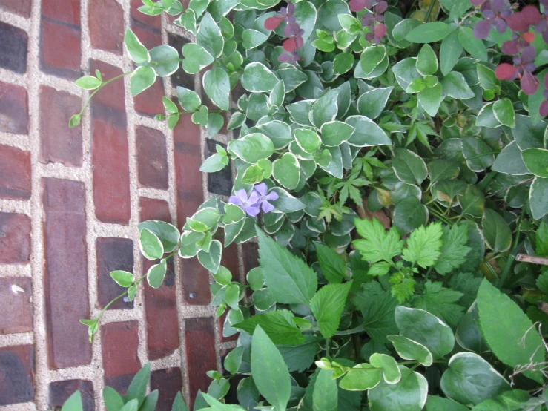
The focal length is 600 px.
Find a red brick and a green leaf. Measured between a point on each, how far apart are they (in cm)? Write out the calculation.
Red brick: at (64, 273), depth ≈ 62.3 cm
Green leaf: at (285, 273), depth ≈ 68.6 cm
Difference across the image ≈ 22.8 cm
Depth difference = 68.6 − 62.3 = 6.3 cm
Straight-line distance = √(difference across the image² + depth difference²) = √(22.8² + 6.3²) = 23.7 cm
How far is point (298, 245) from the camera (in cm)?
83.1
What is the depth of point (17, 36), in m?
0.624
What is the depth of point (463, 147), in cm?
79.6
